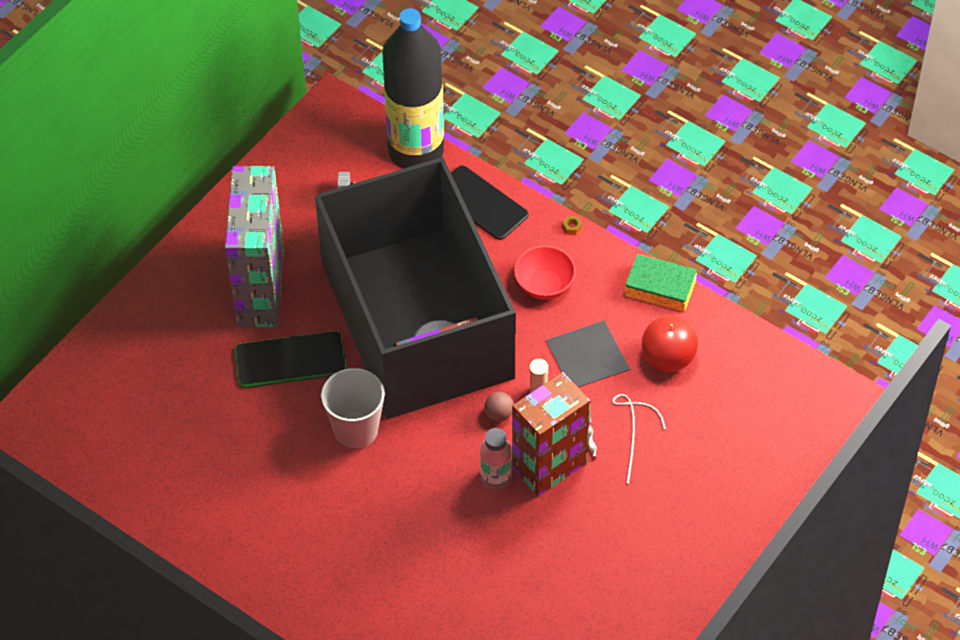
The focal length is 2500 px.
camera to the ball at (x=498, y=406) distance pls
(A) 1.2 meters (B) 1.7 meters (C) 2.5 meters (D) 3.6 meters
D
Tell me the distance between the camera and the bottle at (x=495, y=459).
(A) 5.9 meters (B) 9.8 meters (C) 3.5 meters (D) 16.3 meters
C
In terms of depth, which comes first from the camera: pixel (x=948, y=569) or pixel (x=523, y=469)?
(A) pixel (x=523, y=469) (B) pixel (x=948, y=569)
A
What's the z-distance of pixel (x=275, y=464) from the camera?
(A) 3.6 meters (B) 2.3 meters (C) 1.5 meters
A
